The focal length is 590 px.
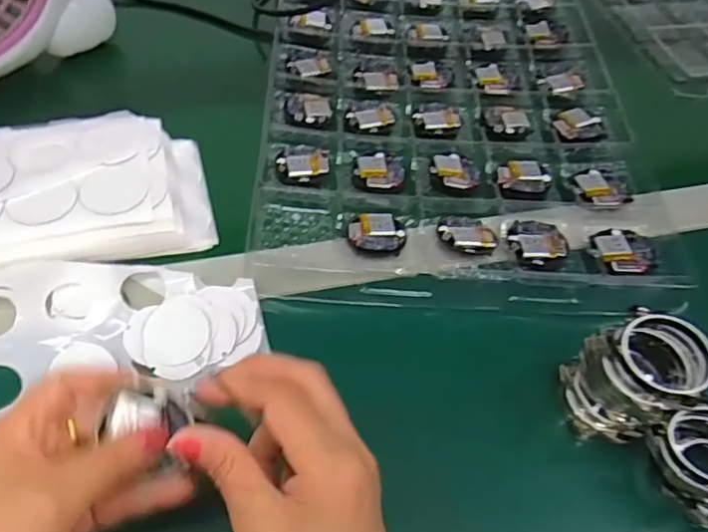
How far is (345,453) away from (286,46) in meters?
0.432

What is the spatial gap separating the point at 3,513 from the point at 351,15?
536 mm

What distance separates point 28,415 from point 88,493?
0.044 meters

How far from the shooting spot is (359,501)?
21.7 centimetres

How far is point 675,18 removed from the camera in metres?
0.635

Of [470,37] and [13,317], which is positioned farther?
[470,37]

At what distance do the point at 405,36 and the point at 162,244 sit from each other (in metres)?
0.336

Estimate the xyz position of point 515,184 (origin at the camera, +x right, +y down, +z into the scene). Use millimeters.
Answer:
(123, -61, 470)

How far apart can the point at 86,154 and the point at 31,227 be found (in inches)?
2.66

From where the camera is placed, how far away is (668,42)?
2.035 feet

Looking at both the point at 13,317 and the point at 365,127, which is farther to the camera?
the point at 365,127

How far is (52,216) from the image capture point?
1.225 ft

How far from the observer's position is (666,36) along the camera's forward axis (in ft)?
2.053

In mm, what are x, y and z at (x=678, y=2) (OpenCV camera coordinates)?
(336, -272, 662)

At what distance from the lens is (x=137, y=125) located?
43.5cm

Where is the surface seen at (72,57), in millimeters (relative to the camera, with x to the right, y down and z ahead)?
(-264, -194, 548)

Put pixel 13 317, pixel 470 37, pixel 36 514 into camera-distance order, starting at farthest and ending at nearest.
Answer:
pixel 470 37, pixel 13 317, pixel 36 514

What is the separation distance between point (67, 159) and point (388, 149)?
243 millimetres

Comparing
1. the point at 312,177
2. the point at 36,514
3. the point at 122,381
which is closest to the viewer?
the point at 36,514

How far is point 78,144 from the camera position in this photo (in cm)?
41.3

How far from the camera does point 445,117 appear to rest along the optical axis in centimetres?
51.6

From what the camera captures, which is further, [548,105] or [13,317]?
[548,105]

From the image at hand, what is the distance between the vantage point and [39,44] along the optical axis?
502mm
